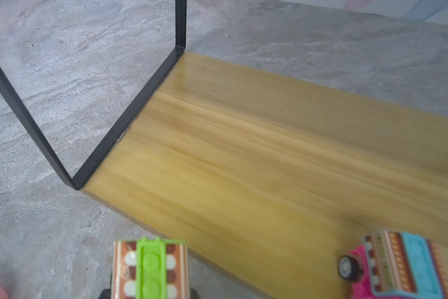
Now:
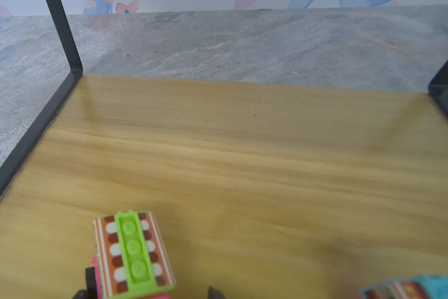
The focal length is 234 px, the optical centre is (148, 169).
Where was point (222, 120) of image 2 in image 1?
[298, 109]
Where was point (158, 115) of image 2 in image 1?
[246, 93]
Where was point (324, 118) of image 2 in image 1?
[389, 128]
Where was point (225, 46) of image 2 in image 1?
[321, 46]
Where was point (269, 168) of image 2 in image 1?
[325, 152]
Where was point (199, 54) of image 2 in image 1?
[294, 48]
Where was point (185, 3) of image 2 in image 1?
out of view
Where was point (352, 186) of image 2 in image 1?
[389, 181]
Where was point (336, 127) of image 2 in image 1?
[397, 137]
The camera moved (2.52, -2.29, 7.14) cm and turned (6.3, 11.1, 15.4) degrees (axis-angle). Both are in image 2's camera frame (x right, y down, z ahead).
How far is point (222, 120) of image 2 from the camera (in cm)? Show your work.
Match in image 1: (298, 109)
Lens distortion: small
Without the rotation = (298, 109) rotated by (-6.3, -11.1, -15.4) degrees = (223, 112)
Disparity in y = 112 - 120 = -8 px, too small to triangulate
Depth by eye ≈ 17.0 cm
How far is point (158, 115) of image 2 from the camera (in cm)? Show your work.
Match in image 1: (246, 93)
Lens distortion: small, but non-square pixels can throw off triangulation
Depth by eye ≈ 18.0 cm
